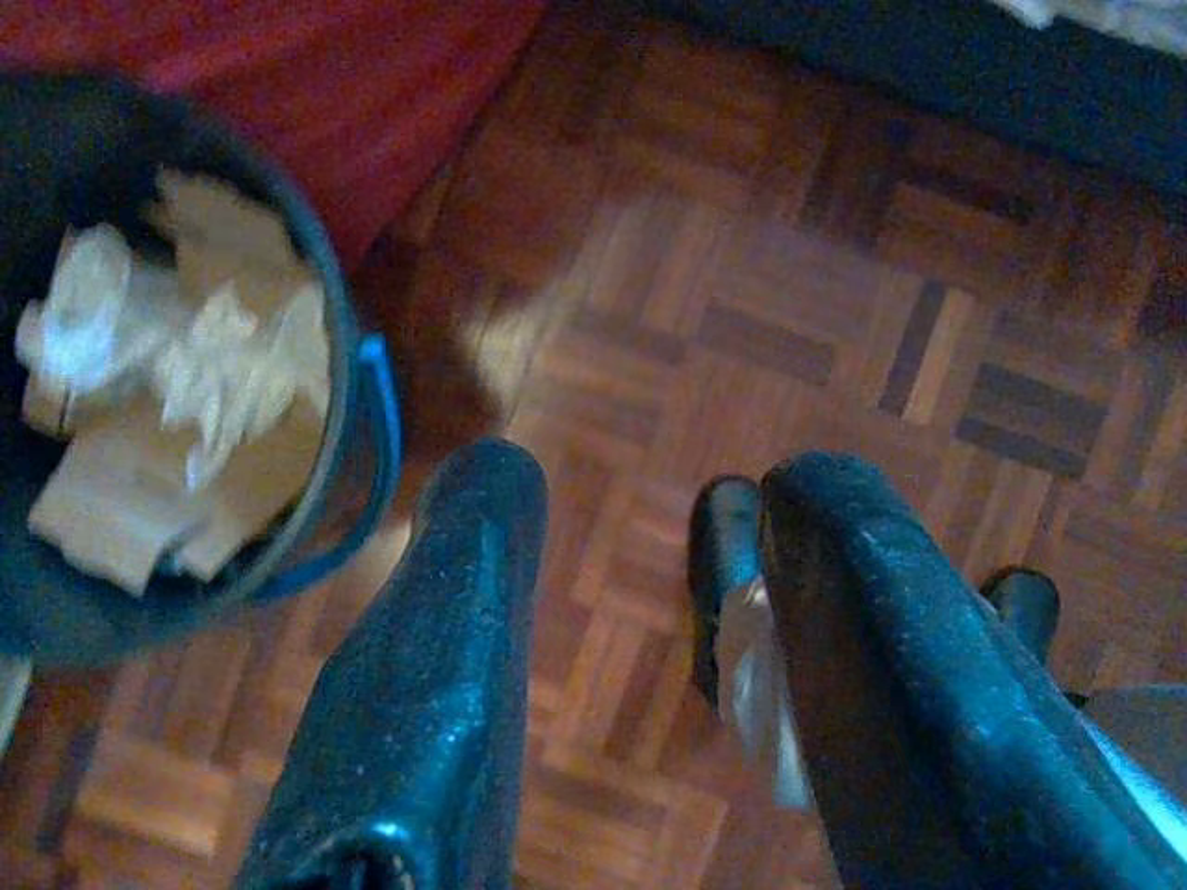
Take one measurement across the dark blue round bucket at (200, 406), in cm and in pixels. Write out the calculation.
Real size ≈ 29.0 cm
Opposite edges: (200, 114), (200, 625)
Apparent size = 625 - 114 = 511 px
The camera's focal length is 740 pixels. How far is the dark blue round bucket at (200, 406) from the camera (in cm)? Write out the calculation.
Distance = focal length * real size / apparent size = 740 * 29.0 / 511 = 42.0 cm
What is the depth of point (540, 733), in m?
0.667
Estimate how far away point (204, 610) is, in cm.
41.9
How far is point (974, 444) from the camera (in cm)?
66.0
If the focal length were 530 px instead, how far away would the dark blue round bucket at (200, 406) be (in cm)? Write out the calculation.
Distance = focal length * real size / apparent size = 530 * 29.0 / 511 = 30.1 cm
